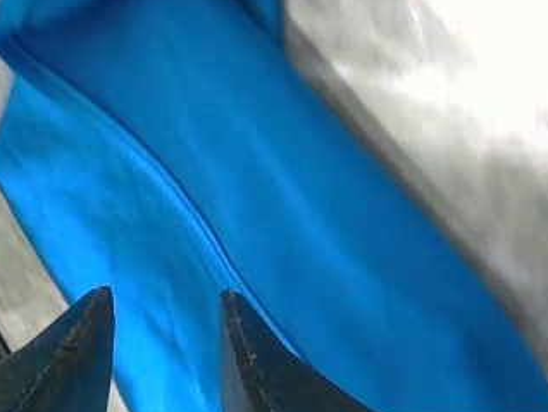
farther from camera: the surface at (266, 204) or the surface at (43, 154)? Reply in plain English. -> The surface at (43, 154) is deeper.
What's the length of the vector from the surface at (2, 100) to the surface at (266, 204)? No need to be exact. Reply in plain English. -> ~18 cm
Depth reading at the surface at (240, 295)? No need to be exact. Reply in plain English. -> The depth is 14 cm.
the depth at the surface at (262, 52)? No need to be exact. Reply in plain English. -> That's 18 cm.
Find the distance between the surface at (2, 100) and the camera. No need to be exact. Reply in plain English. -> Close to 30 cm.
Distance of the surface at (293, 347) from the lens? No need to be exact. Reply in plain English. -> Approximately 20 cm.
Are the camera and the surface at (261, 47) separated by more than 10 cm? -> yes
